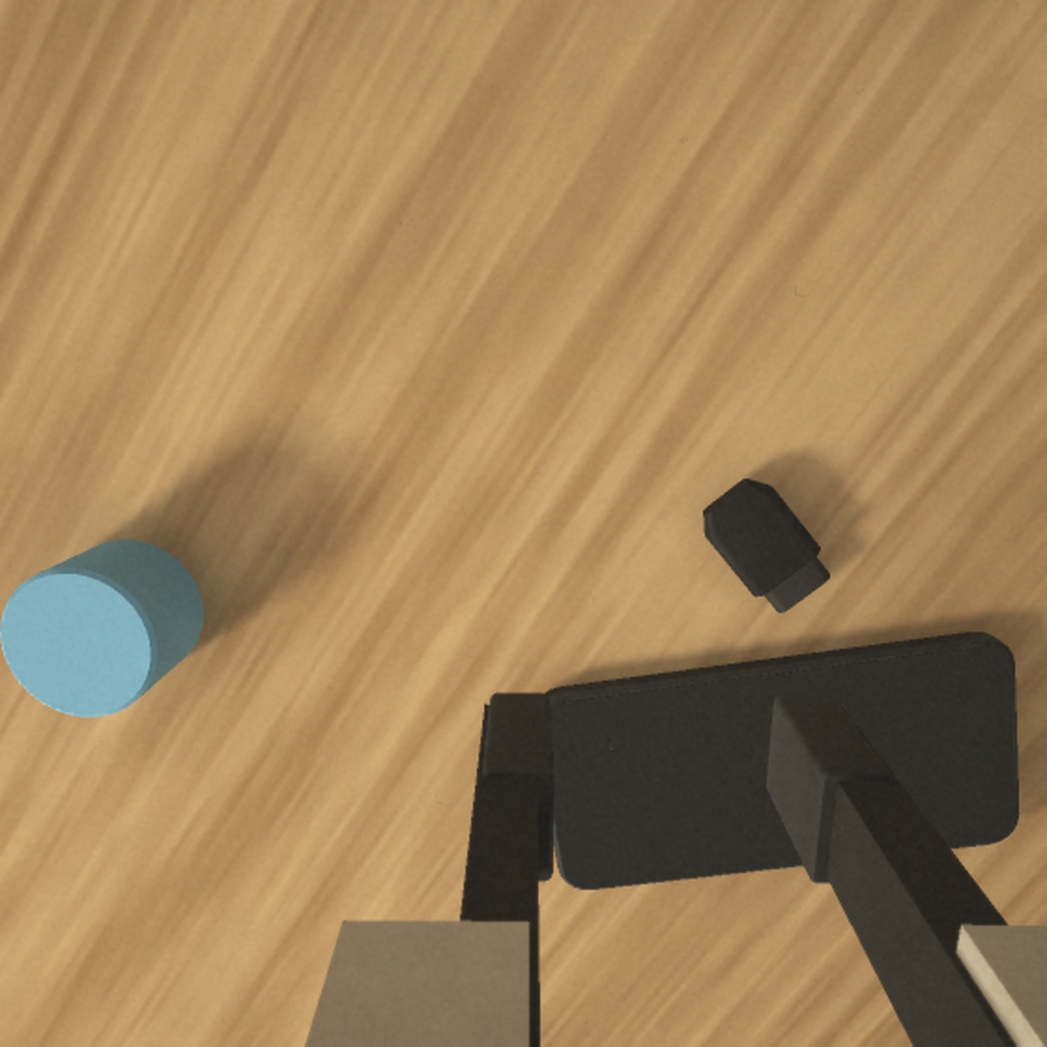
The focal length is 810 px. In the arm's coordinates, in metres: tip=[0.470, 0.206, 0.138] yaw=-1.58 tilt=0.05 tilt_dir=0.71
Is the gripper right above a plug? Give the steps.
Plug: at (765, 545)
Going straight down, the gripper lands at: (612, 552)
Gap right in the image: about 0.043 m
Gap up in the image: about 0.005 m
Image right, in the arm's axes = (cos(yaw), sin(yaw)) = (cos(-1.58), sin(-1.58)) = (-0.009, -1.000)
Image up, in the arm's axes = (-sin(yaw), cos(yaw)) = (1.000, -0.009)
Move = gap right * image right + gap up * image up = 0.043 * (-0.009, -1.000) + 0.005 * (1.000, -0.009) = (0.005, -0.043) m
Target = tip + move = (0.470, 0.206) + (0.005, -0.043) = (0.475, 0.163) m
Length of the move = sqrt(0.005^2 + (-0.043)^2) = 0.043 m
Lined up (within 0.02 m)? 0.043 >= 0.02, so no
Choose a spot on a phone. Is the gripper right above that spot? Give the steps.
Phone: at (705, 745)
Going straight down, the gripper lands at: (612, 552)
Gap right in the image: about 0.030 m
Gap up in the image: about -0.058 m
Image right, in the arm's axes = (cos(yaw), sin(yaw)) = (cos(-1.58), sin(-1.58)) = (-0.009, -1.000)
Image up, in the arm's axes = (-sin(yaw), cos(yaw)) = (1.000, -0.009)
Move = gap right * image right + gap up * image up = 0.030 * (-0.009, -1.000) + (-0.058) * (1.000, -0.009) = (-0.058, -0.029) m
Target = tip + move = (0.470, 0.206) + (-0.058, -0.029) = (0.412, 0.177) m
Length of the move = sqrt((-0.058)^2 + (-0.029)^2) = 0.065 m
Lined up (within 0.02 m)? 0.065 >= 0.02, so no
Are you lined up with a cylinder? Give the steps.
Cylinder: at (101, 627)
Going straight down, the gripper lands at: (612, 552)
Gap right in the image: about -0.139 m
Gap up in the image: about -0.013 m
Image right, in the arm's axes = (cos(yaw), sin(yaw)) = (cos(-1.58), sin(-1.58)) = (-0.009, -1.000)
Image up, in the arm's axes = (-sin(yaw), cos(yaw)) = (1.000, -0.009)
Move = gap right * image right + gap up * image up = -0.139 * (-0.009, -1.000) + (-0.013) * (1.000, -0.009) = (-0.012, 0.139) m
Target = tip + move = (0.470, 0.206) + (-0.012, 0.139) = (0.458, 0.345) m
Length of the move = sqrt((-0.012)^2 + 0.139^2) = 0.140 m
Lined up (within 0.02 m)? 0.140 >= 0.02, so no
